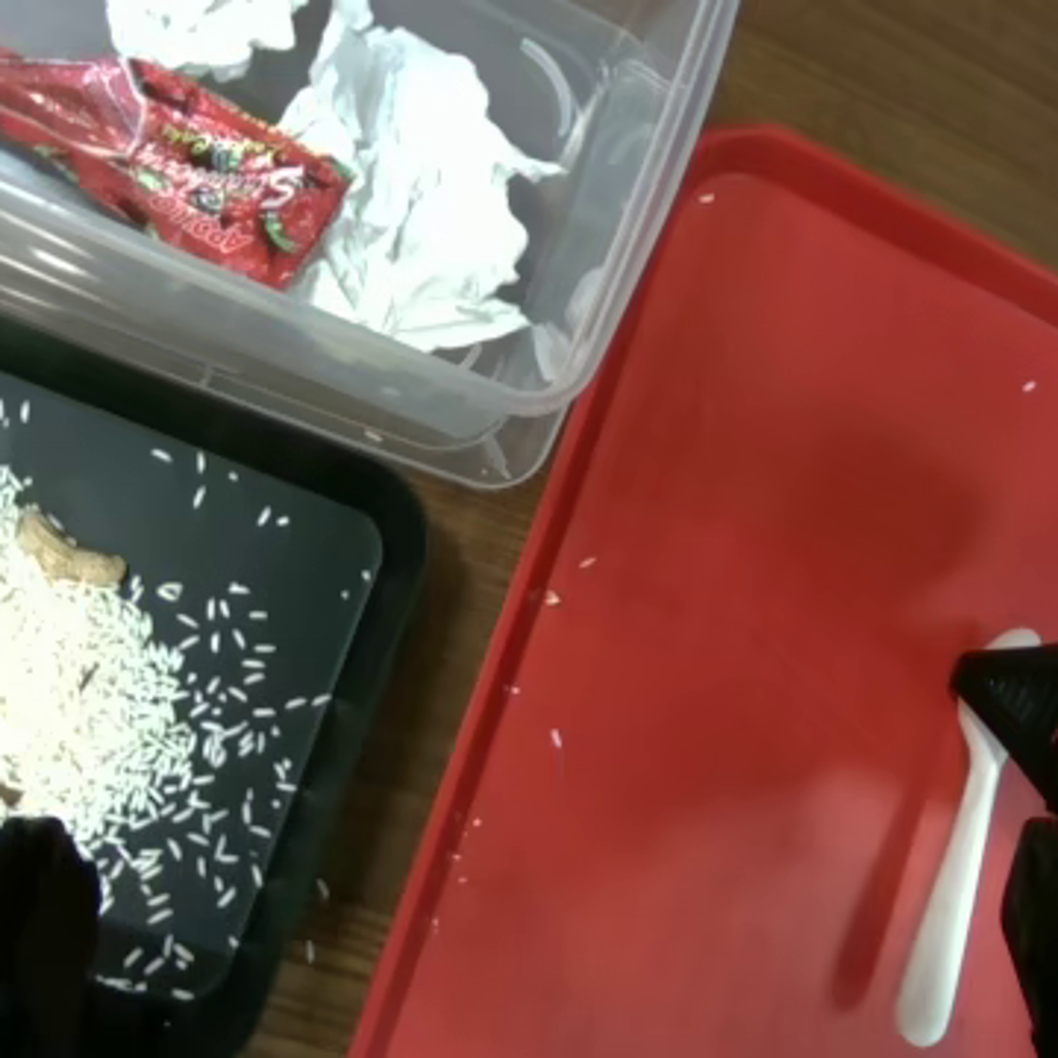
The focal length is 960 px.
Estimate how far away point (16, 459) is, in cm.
29.6
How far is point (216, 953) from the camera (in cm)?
29.3
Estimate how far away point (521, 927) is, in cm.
32.3
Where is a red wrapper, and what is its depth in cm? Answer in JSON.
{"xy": [180, 163], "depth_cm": 30.0}
